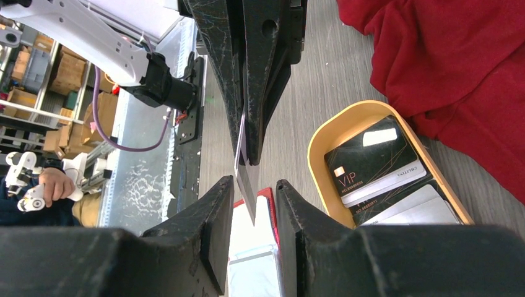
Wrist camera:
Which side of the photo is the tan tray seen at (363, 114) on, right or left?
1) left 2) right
2

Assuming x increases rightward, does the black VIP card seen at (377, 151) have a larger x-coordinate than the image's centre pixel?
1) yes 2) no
1

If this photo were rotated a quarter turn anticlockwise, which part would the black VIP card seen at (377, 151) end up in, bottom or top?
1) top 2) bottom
1

